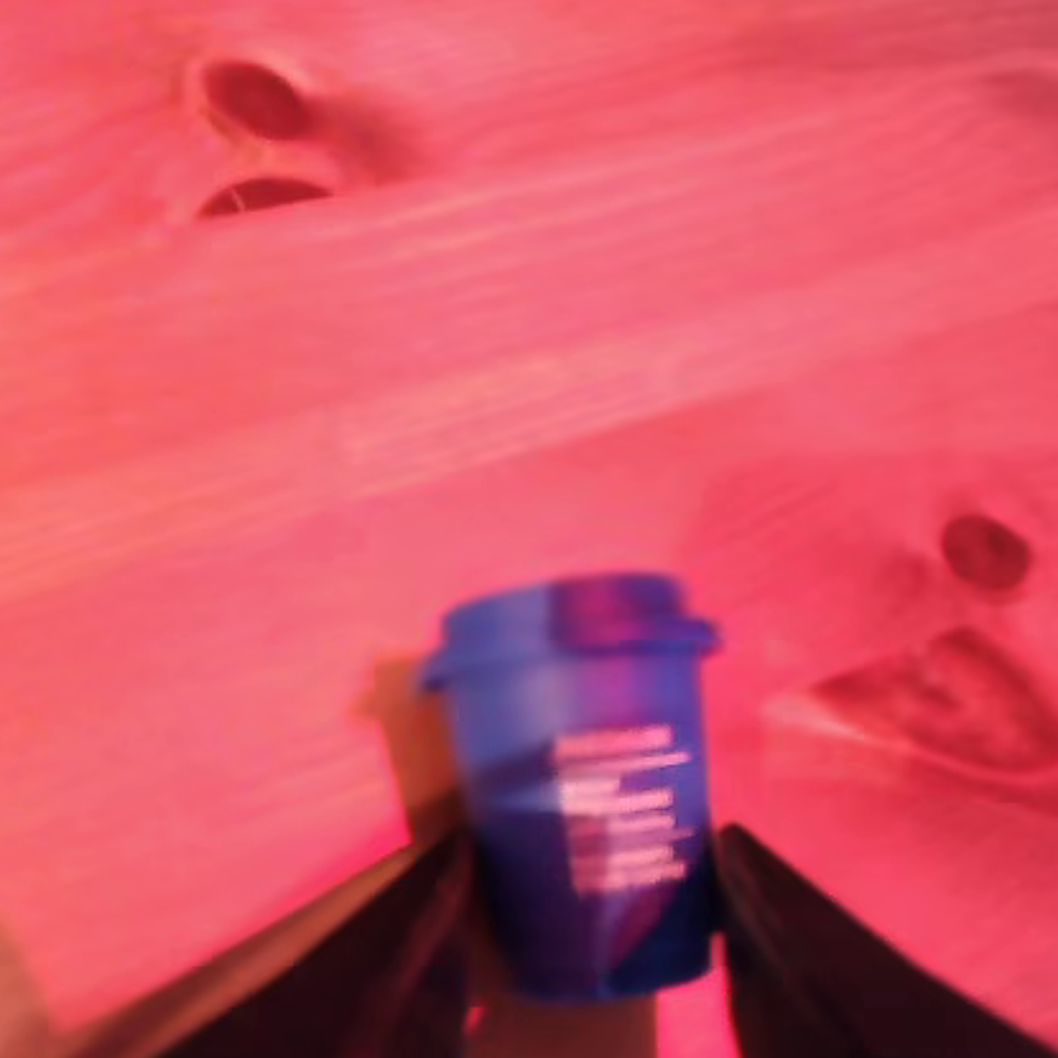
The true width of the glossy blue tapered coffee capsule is 2.7 cm.
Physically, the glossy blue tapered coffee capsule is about 4.3 cm in length.
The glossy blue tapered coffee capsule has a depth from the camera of 11.7 cm.
